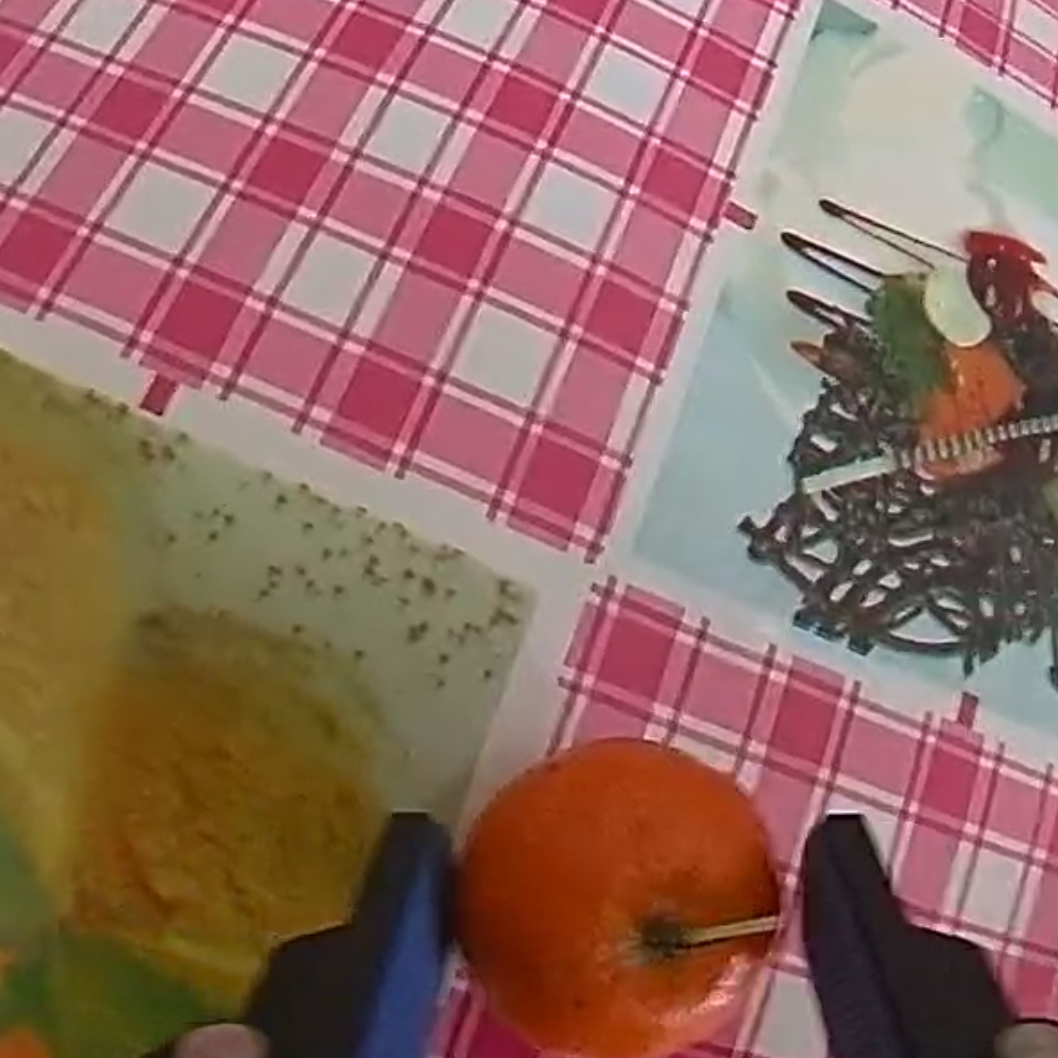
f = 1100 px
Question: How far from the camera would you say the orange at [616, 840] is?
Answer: 11.1 centimeters

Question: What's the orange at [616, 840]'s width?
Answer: 3.5 centimeters

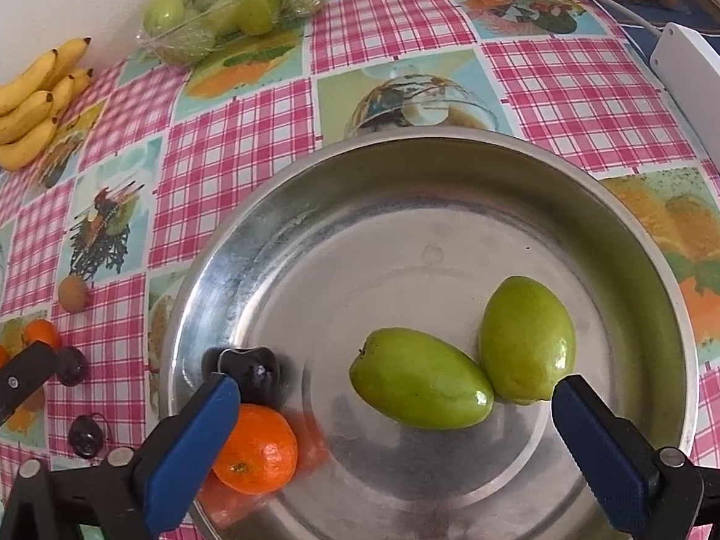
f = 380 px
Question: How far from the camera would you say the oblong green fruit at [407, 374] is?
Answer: 13.4 centimeters

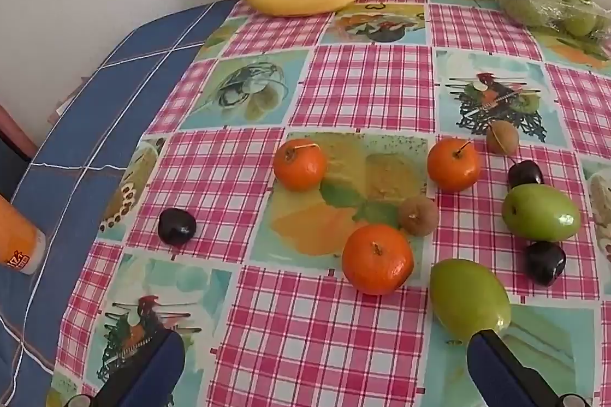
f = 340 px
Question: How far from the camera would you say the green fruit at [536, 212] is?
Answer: 17.0 centimeters

